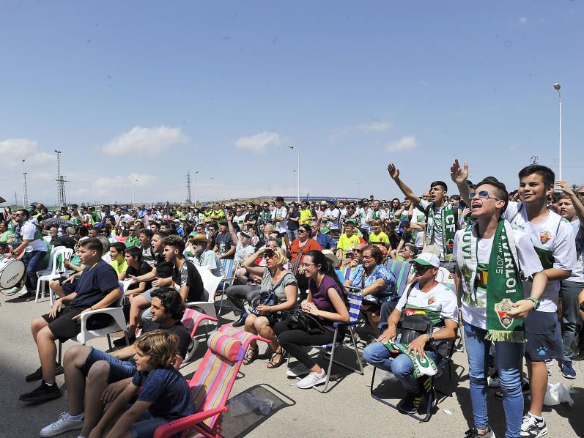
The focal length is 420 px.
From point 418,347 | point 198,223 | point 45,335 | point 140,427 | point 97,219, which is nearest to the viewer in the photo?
point 140,427

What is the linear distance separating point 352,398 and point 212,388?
145 centimetres

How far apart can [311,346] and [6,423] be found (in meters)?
2.80

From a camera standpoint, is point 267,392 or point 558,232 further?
point 267,392

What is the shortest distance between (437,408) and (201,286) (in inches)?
126

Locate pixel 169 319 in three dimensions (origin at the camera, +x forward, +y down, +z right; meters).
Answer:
(3.97, 0.96, -1.16)

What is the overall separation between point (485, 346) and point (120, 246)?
226 inches

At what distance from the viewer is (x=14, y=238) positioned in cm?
956

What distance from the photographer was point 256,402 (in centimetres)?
390

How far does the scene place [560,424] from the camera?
3.41 metres

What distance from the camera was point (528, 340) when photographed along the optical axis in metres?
3.13

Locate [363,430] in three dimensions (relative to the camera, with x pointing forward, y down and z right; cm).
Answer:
(340, 172, 58)

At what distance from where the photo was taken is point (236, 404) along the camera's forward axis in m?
3.86

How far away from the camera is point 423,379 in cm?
358

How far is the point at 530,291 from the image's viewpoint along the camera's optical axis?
119 inches

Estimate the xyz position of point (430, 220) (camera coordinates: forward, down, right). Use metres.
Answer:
(5.04, 0.02, 1.65)

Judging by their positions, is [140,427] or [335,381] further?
[335,381]

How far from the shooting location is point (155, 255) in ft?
25.0

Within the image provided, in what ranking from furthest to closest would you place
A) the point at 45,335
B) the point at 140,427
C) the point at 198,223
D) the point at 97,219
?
the point at 97,219 → the point at 198,223 → the point at 45,335 → the point at 140,427

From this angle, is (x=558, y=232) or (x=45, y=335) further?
(x=45, y=335)

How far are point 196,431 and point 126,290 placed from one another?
11.9 ft

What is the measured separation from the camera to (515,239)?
2797mm

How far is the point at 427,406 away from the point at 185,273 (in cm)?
322
